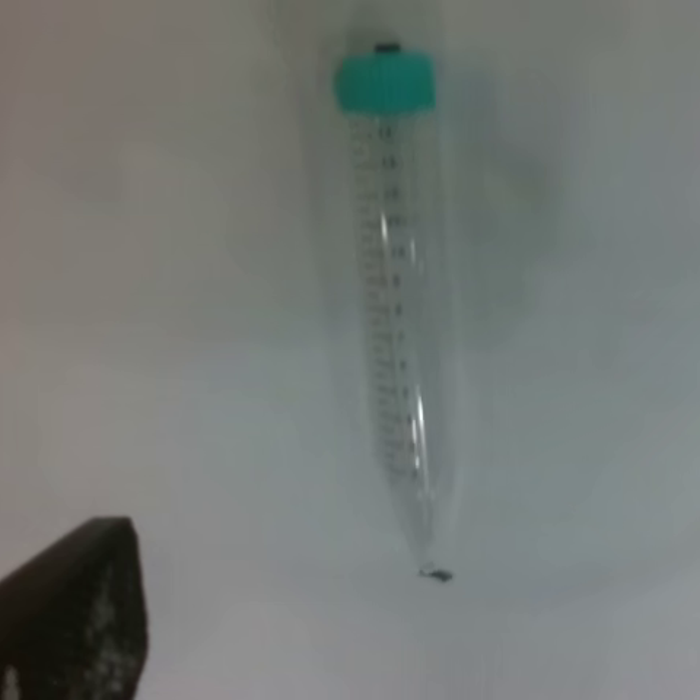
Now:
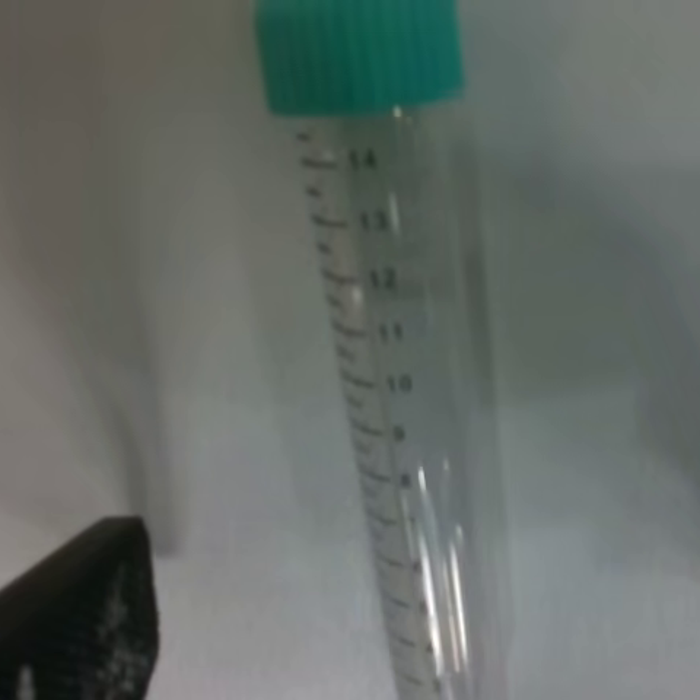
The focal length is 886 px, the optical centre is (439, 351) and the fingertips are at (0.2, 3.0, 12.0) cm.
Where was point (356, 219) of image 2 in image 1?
[380, 165]
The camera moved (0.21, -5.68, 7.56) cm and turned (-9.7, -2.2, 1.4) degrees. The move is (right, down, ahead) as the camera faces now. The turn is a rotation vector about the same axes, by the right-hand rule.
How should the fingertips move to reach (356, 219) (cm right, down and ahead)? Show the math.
Same point in image 1: (380, 165)
Lens distortion: small
Without the rotation = (380, 165) rotated by (9.7, 2.2, -1.4) degrees = (405, 3)
Shift in y = 3 − 219 = -216 px
Pixels from centre = 3 − 351 = -348 px
Depth = (focal length × move down − pixels from centre × move ahead) ÷ shift = (886 × (-5.68) − (-348) × 7.56) ÷ (-216) = (-5032.48 − (-2630.88)) ÷ (-216) = -2401.6 ÷ (-216) = 11.1 cm
Right of the camera = (x − centre x) × depth ÷ focal length = (356 − 439) × 11.1 ÷ 886 = -1.0 cm
Down from the camera = (y − centre y) × depth ÷ focal length = (219 − 351) × 11.1 ÷ 886 = -1.7 cm
From the fingertips = (right, down, depth) − fingertips = (-1.0, -1.7, 11.1) − (0.2, 3.0, 12.0) = (-1.2, -4.7, -0.9) cm
Between the fingers? no
